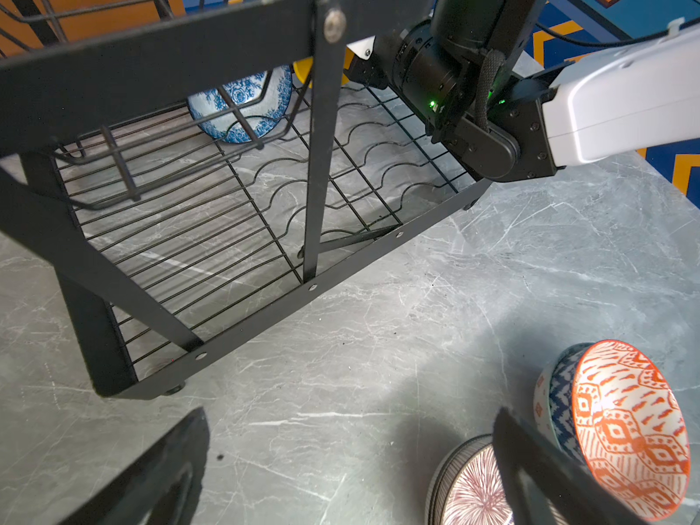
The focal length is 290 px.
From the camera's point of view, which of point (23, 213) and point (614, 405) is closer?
point (23, 213)

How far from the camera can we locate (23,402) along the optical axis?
24.1 centimetres

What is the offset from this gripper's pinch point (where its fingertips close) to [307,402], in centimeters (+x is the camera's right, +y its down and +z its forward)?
(-3.8, 6.9, 17.3)

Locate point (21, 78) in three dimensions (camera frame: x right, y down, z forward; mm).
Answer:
(-64, -34, 57)

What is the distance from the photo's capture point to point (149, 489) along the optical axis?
0.213ft

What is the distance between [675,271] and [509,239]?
23.1 centimetres

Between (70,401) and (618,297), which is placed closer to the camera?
(70,401)

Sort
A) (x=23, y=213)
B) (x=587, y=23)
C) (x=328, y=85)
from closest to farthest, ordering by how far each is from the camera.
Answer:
(x=23, y=213) < (x=328, y=85) < (x=587, y=23)

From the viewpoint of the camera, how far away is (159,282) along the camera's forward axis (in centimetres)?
29.1

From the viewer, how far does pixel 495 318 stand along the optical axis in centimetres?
32.4

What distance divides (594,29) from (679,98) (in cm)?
49.3

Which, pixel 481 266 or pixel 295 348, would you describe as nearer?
pixel 295 348

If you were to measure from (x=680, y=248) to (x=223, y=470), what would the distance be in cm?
60.5

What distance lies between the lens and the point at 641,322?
0.346 m

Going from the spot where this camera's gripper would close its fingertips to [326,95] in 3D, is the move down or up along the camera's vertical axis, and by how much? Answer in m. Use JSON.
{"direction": "up", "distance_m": 0.105}

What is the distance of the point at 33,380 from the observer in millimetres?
248

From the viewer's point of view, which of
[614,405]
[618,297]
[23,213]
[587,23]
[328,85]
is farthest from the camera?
[587,23]

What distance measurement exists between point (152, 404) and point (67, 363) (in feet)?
0.267

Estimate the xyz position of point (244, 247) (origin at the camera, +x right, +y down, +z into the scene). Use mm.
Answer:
(-113, -15, 316)

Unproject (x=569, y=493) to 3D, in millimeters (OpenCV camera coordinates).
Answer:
(50, 49, 68)

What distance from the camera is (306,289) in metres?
0.258

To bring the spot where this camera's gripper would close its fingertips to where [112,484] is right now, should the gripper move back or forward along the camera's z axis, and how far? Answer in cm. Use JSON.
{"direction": "back", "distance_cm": 3.1}

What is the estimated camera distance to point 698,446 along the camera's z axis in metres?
0.298

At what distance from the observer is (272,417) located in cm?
26.0

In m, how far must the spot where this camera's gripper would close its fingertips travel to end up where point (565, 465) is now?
0.057

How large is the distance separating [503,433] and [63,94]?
0.141 meters

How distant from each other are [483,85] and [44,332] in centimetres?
41.9
